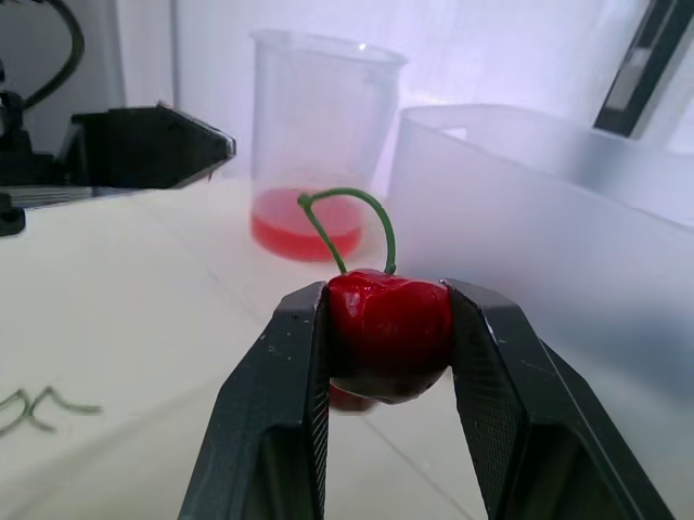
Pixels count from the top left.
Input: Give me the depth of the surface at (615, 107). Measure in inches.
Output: 24.2
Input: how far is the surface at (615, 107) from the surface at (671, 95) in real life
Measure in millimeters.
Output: 67
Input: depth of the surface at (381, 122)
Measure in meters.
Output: 0.481
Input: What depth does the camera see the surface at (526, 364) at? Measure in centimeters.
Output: 6.4
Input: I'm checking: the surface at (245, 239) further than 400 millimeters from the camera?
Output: Yes.
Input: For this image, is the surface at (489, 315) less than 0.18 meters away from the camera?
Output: Yes.
